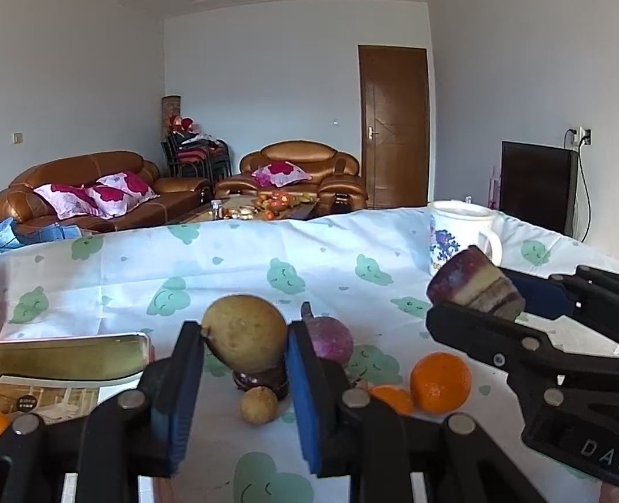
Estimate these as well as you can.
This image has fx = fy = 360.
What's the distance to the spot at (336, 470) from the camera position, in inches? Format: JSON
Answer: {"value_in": 2.7}
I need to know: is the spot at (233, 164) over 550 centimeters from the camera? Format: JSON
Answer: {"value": false}
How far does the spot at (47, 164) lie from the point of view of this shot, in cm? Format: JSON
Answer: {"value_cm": 219.9}
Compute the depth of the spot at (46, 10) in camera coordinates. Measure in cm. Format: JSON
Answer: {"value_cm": 193.1}
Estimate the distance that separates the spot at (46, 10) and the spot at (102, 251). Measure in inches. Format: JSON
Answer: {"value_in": 130.7}
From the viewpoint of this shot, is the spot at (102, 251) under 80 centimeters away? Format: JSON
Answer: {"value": true}
